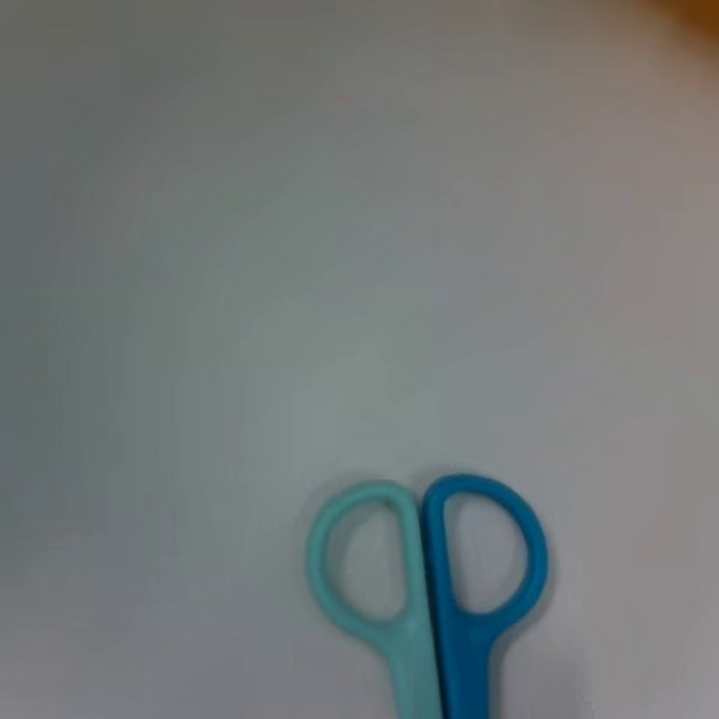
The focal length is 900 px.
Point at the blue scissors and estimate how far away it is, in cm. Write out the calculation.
Pixel: (444, 677)
Edges: (315, 596), (539, 596)
Size in the image = 539 − 315 = 224 px
True size ≈ 4.9 cm
Depth = focal length × true size / size in the image = 900 × 4.9 / 224 = 19.7 cm
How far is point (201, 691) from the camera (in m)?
0.200
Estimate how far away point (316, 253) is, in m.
0.218
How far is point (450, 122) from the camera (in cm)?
22.4
